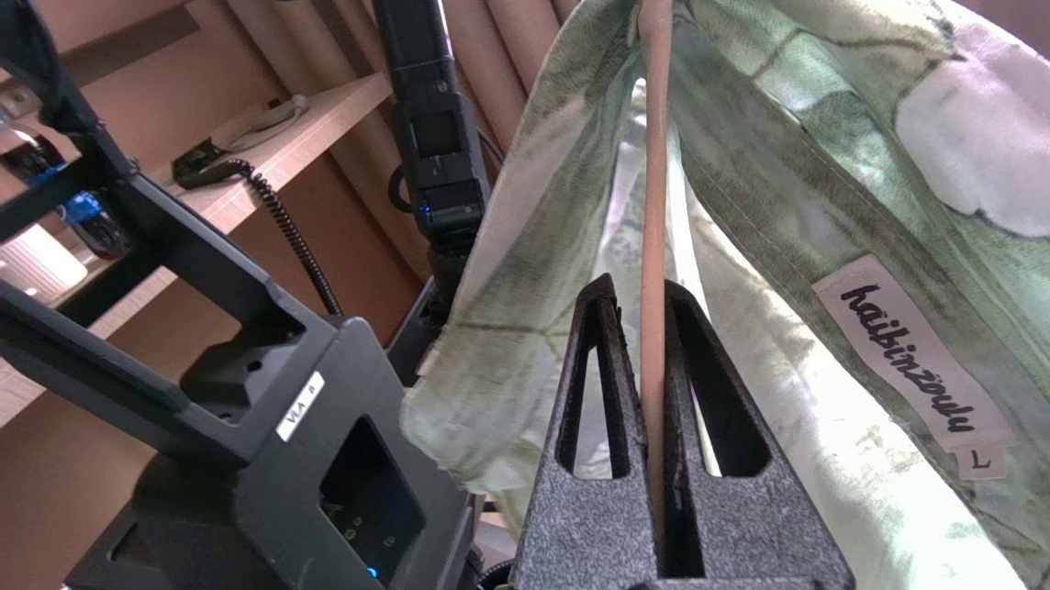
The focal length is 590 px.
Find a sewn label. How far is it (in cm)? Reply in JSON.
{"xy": [312, 390], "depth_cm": 31.9}
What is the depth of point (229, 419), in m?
0.28
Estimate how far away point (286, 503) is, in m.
0.30
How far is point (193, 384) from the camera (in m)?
0.29
